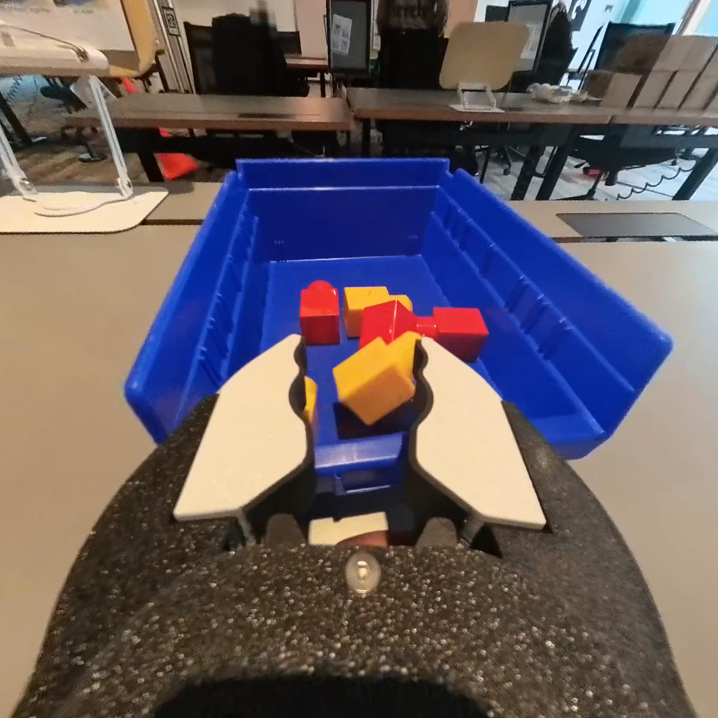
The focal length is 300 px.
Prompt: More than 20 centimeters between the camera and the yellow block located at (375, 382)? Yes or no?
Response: no

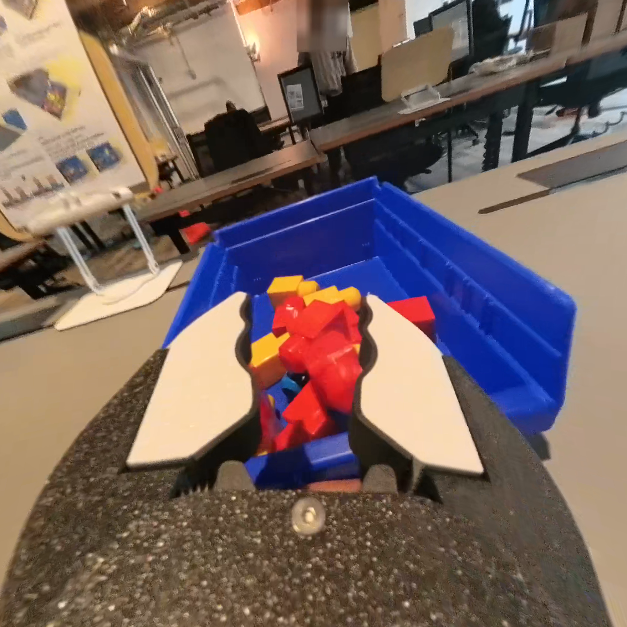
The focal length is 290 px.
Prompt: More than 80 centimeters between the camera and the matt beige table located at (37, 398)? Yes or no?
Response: no

